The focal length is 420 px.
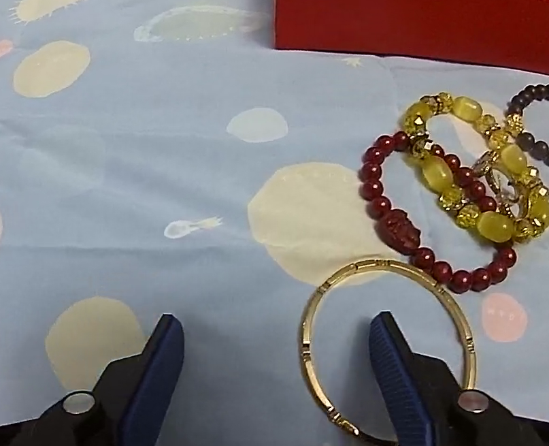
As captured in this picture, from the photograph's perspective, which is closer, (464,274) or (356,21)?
(464,274)

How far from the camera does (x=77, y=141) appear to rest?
0.161 metres

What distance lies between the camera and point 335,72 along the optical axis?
18.1 cm

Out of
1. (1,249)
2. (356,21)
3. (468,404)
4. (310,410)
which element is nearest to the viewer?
(468,404)

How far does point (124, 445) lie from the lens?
0.070 metres

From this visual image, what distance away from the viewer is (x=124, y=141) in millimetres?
161

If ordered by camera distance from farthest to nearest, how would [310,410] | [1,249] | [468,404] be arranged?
[1,249] → [310,410] → [468,404]

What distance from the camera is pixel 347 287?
13.2cm

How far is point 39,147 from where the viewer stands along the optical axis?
159mm

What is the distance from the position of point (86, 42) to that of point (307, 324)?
0.185 m

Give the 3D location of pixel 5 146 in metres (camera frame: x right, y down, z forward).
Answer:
(-0.123, -0.034, 0.160)

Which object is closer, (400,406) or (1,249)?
(400,406)

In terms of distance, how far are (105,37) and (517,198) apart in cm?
21.6

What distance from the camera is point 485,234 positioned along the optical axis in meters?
0.137

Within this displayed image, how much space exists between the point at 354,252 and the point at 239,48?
0.383ft

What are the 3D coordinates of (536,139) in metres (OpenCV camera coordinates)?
(0.124, -0.038, 0.167)

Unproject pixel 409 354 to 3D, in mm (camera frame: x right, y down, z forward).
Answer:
(33, 32, 96)

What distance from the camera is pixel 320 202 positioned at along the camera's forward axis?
0.484 feet

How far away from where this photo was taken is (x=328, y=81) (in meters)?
0.178

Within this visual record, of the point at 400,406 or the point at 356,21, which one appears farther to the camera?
the point at 356,21

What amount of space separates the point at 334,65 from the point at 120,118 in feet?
0.325

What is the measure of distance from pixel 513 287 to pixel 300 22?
0.468 feet

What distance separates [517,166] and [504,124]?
0.028 meters
